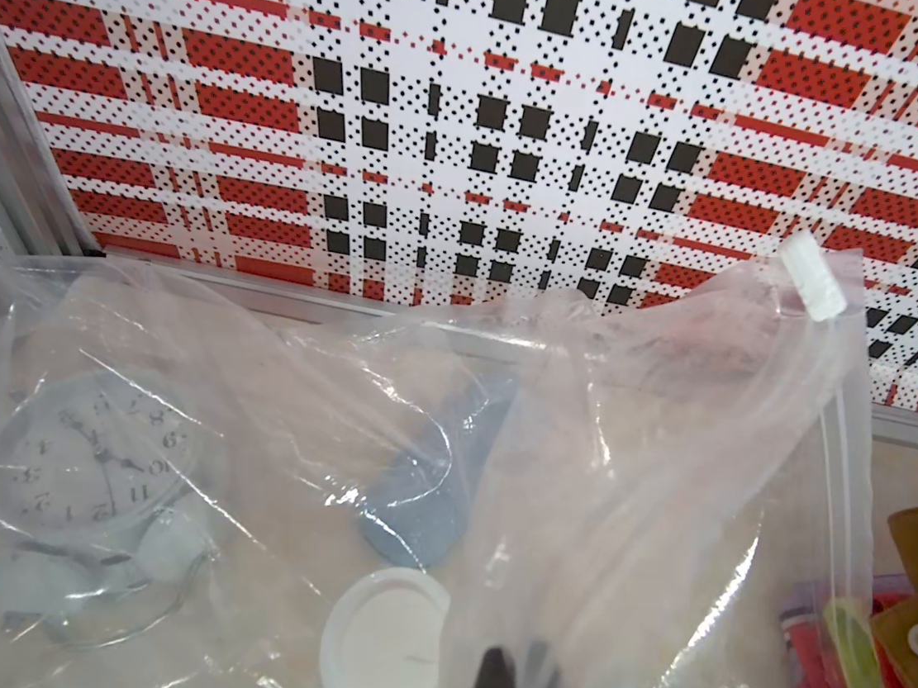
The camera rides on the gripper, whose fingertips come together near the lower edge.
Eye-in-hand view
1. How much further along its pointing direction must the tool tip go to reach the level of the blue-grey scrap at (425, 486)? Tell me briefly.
23.8 cm or so.
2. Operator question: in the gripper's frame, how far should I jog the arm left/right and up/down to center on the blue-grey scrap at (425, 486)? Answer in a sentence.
It's 5.7 cm to the left and 15.5 cm down in the gripper's frame.
